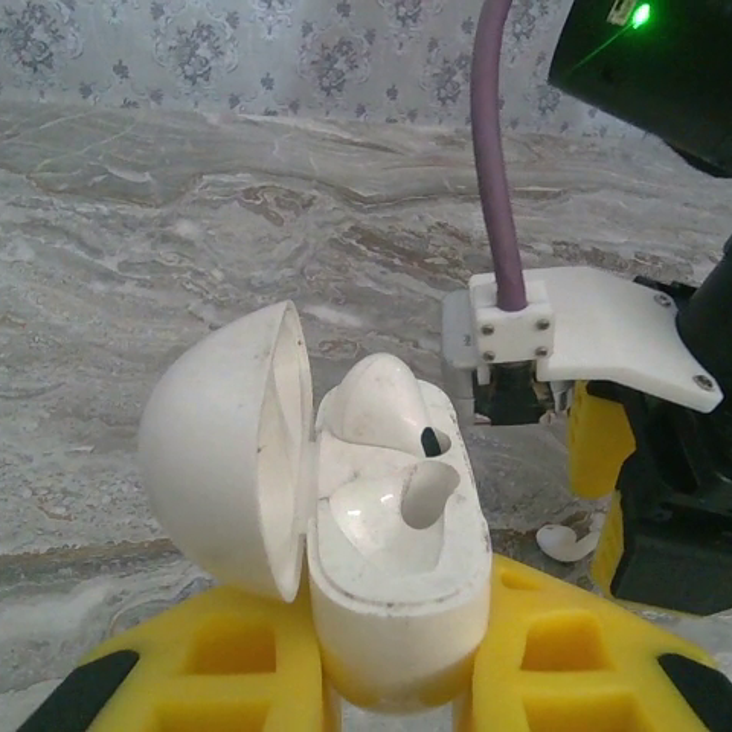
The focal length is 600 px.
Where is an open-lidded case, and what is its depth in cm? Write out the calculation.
Location: (360, 494)
Opposite edges: (183, 355), (486, 627)
Span in the image = √((486 - 183)² + (627 - 355)²) = 407 px
Physical span ≈ 4.5 cm
Depth = focal length × physical span / span in the image = 600 × 4.5 / 407 = 6.6 cm
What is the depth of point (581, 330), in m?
0.174
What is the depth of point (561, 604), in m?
0.071
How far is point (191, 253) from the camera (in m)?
0.351
